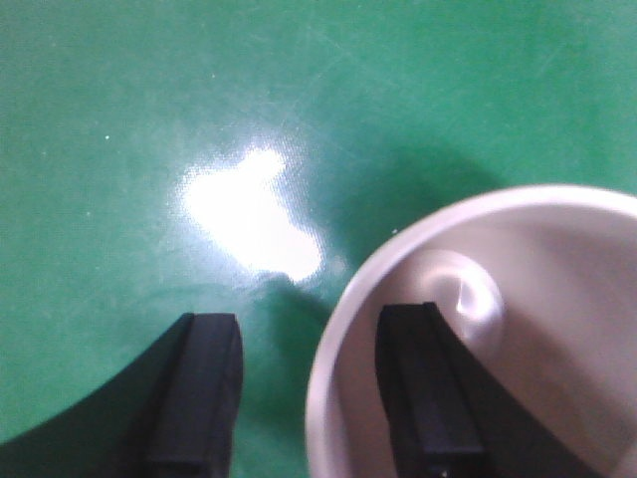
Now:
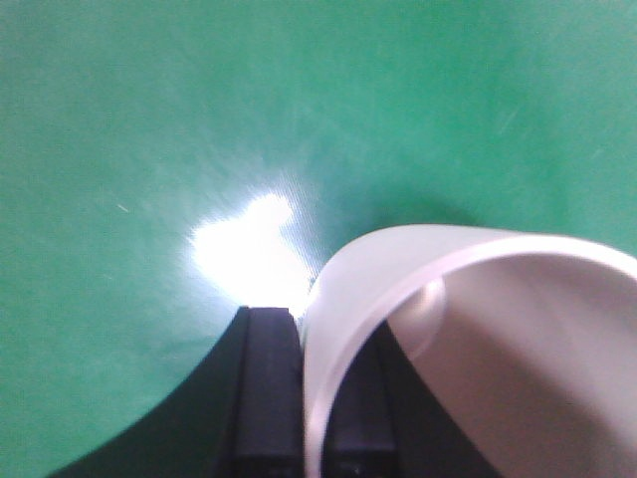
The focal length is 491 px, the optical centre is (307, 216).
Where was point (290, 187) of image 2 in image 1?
[297, 124]
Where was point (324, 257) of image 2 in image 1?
[333, 204]
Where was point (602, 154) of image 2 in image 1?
out of view
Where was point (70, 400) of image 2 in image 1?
[42, 346]
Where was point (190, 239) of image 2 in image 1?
[182, 175]
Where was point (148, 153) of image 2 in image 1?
[139, 77]
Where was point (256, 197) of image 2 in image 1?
[258, 134]
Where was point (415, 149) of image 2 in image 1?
[441, 87]
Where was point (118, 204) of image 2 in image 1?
[103, 133]
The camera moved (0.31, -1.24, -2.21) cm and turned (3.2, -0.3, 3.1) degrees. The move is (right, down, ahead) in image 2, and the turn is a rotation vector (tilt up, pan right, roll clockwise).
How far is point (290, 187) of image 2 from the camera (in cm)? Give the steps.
Same point in image 1: (297, 124)
Lens distortion: small
With the camera's turn undone = (297, 124) rotated by (-3.2, 0.3, -3.1) degrees = (295, 153)
Shift in y = 153 - 187 = -34 px
Pixels from centre = 153 - 216 = -63 px
Depth = (focal length * move down - pixels from centre * move ahead) / shift = (491 * (-1.24) - (-63) * (-2.21)) / (-34) = (-608.84 - 139.23) / (-34) = -748.07 / (-34) = 22.0 cm
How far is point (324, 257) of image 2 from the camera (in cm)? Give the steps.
Same point in image 1: (333, 204)
Lens distortion: small
With the camera's turn undone = (333, 204) rotated by (-3.2, 0.3, -3.1) degrees = (336, 230)
Shift in y = 230 - 257 = -27 px
Pixels from centre = 230 - 216 = 14 px
Depth = (focal length * move down - pixels from centre * move ahead) / shift = (491 * (-1.24) - 14 * (-2.21)) / (-27) = (-608.84 - (-30.94)) / (-27) = -577.9 / (-27) = 21.4 cm
